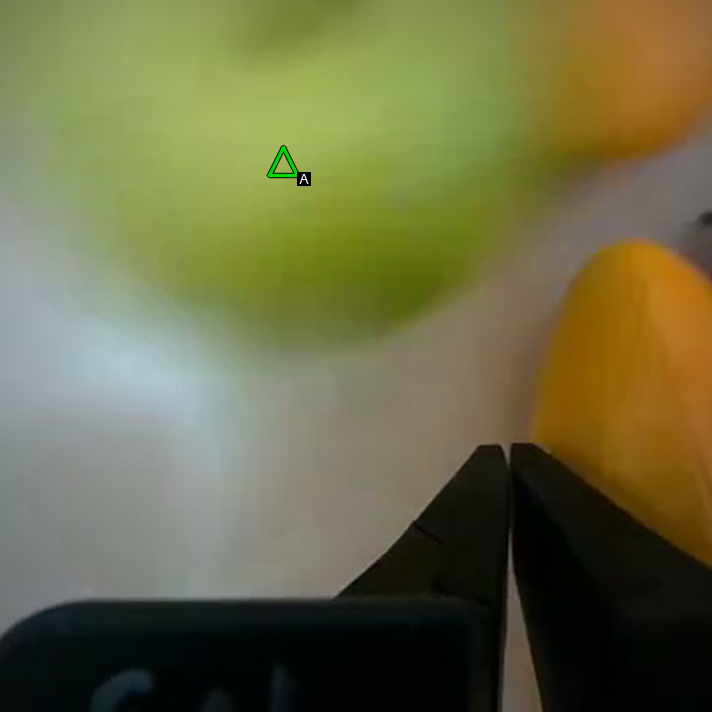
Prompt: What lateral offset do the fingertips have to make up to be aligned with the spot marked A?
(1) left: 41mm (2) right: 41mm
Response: (1)

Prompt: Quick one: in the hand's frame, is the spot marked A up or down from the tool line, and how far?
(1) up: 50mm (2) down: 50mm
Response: (1)

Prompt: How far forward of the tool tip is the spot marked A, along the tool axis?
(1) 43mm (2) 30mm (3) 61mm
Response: (2)

